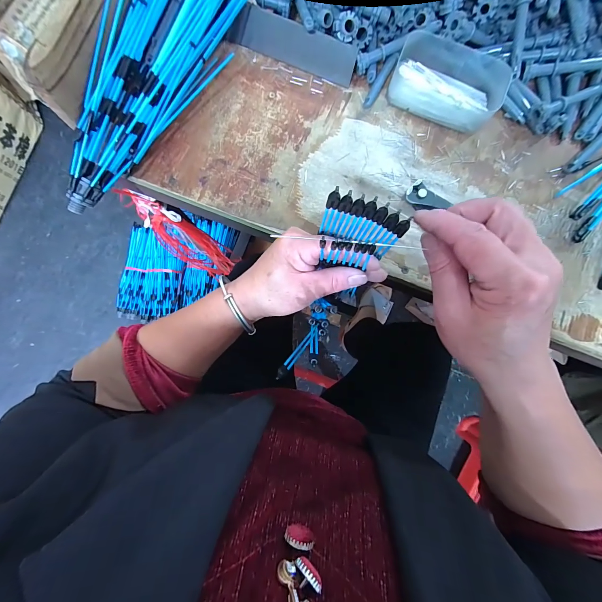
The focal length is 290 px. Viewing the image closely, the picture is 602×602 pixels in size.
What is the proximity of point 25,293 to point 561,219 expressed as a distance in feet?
5.08

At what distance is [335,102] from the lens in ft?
1.12

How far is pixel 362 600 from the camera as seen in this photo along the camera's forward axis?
0.13 meters

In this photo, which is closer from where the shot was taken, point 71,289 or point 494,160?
point 494,160

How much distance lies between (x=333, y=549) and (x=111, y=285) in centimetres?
128.1

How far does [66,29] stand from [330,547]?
431mm

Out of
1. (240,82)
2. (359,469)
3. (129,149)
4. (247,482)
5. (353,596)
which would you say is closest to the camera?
(353,596)

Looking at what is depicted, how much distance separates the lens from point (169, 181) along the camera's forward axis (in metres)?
0.32

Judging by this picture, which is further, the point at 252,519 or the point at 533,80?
the point at 533,80

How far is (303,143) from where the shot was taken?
333mm

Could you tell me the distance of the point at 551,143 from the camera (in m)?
0.35

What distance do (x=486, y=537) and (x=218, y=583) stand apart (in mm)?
143

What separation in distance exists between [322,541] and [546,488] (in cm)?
16.6

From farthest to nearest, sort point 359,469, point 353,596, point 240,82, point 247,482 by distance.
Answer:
point 240,82 > point 359,469 > point 247,482 > point 353,596

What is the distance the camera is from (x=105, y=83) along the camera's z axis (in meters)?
0.28

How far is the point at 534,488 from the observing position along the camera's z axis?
206 mm

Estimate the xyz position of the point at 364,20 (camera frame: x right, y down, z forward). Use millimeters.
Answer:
(69, -305, 318)

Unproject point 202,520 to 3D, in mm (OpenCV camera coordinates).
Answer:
(-45, 101, 134)

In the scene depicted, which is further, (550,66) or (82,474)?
(550,66)

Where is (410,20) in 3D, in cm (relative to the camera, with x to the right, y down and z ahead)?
(12.0, -30.9, 32.1)

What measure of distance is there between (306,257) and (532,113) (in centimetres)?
33.1

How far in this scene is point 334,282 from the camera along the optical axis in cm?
23.6

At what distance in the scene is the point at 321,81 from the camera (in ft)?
1.13
